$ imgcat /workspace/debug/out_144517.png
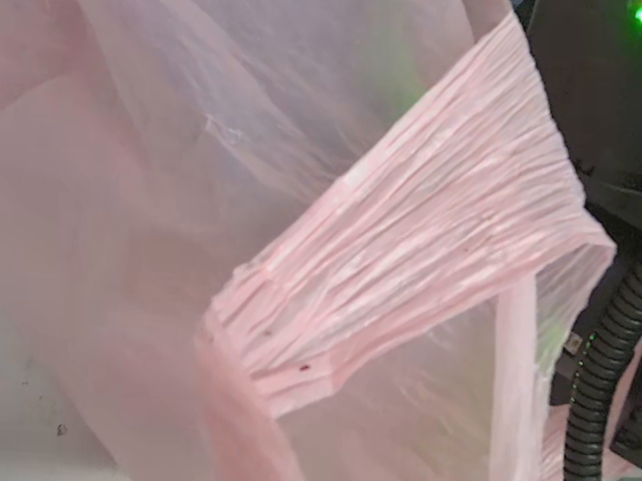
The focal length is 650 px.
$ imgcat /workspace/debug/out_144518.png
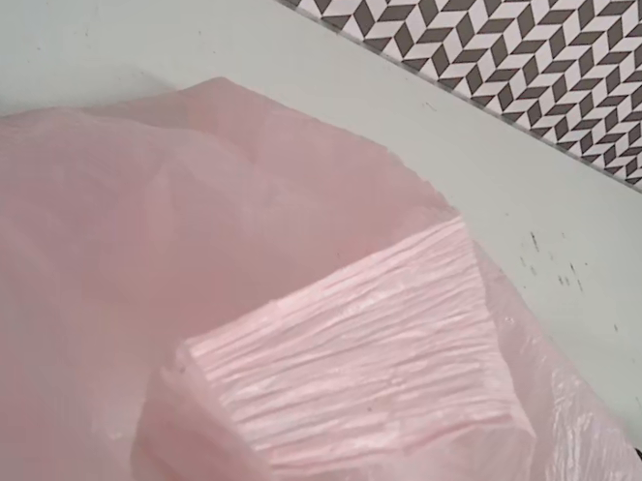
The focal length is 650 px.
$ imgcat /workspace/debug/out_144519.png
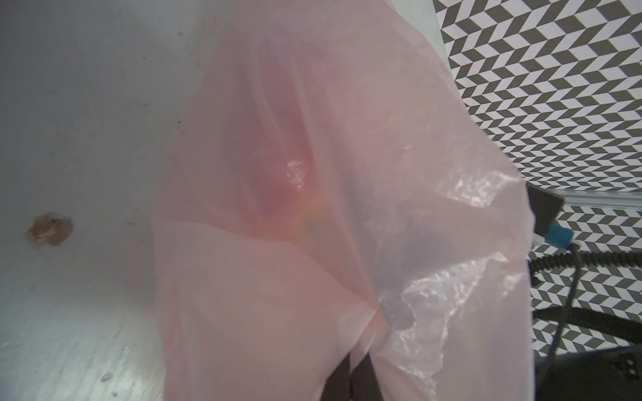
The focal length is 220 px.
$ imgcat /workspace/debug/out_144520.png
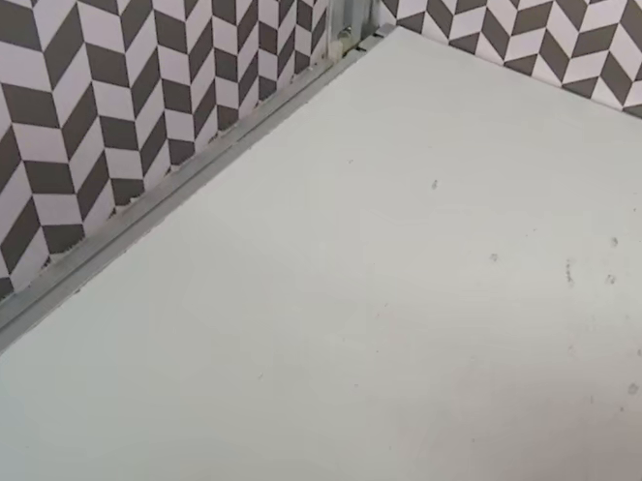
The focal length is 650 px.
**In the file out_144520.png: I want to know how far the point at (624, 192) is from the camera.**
Along the camera's viewing axis, the point at (624, 192) is 388 millimeters out.

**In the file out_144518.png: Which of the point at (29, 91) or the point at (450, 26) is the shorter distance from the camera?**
Between the point at (29, 91) and the point at (450, 26), the one more in the foreground is the point at (29, 91).

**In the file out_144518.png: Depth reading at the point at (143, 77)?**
The depth of the point at (143, 77) is 436 millimeters.

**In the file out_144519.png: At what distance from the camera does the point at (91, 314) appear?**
The camera is separated from the point at (91, 314) by 97 millimeters.

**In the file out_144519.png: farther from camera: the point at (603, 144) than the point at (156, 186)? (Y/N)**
Y

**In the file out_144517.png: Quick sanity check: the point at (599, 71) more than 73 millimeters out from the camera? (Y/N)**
Y

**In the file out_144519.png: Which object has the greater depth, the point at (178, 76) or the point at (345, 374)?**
Of the pair the point at (178, 76) and the point at (345, 374), the one farther out is the point at (178, 76).

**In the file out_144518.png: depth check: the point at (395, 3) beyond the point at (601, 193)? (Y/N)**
N

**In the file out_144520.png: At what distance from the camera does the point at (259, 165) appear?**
The depth at the point at (259, 165) is 380 millimeters.

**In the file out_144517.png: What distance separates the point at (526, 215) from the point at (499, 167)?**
The actual distance between the point at (526, 215) and the point at (499, 167) is close to 10 millimeters.

